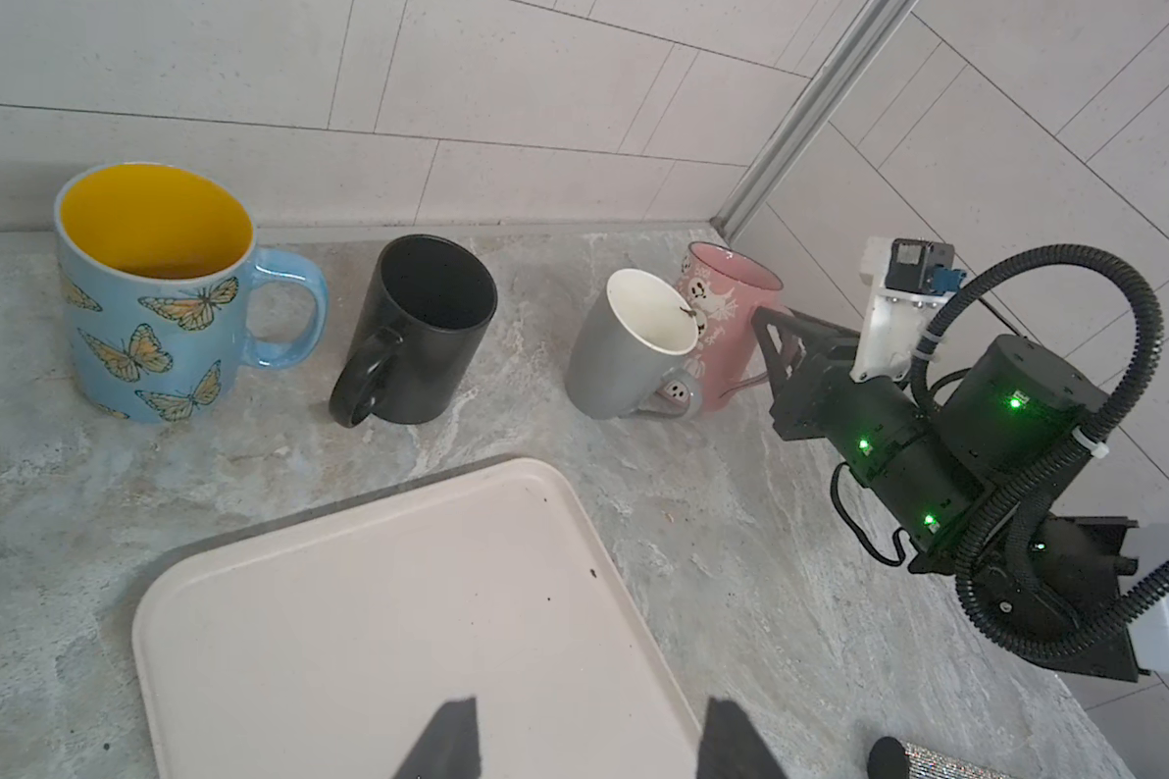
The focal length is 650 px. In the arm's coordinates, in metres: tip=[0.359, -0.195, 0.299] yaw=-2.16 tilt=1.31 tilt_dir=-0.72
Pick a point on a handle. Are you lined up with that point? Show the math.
Handle: pixel (361, 381)
Where the gripper would land if lowered vertically: below the image
Gap right in the image ≈ -0.041 m
Gap up in the image ≈ 0.242 m
Image right, in the arm's axes = (cos(yaw), sin(yaw)) = (cos(-2.16), sin(-2.16)) = (-0.556, -0.831)
Image up, in the arm's axes = (-sin(yaw), cos(yaw)) = (0.831, -0.556)
Move = gap right × image right + gap up × image up = -0.041 × (-0.556, -0.831) + 0.242 × (0.831, -0.556) = (0.224, -0.100) m
Goal = tip + move = (0.359, -0.195) + (0.224, -0.100) = (0.583, -0.295) m
Length of the move = √(0.224² + (-0.100)²) = 0.245 m
Lined up (within 0.02 m)? 0.245 ≥ 0.02, so no
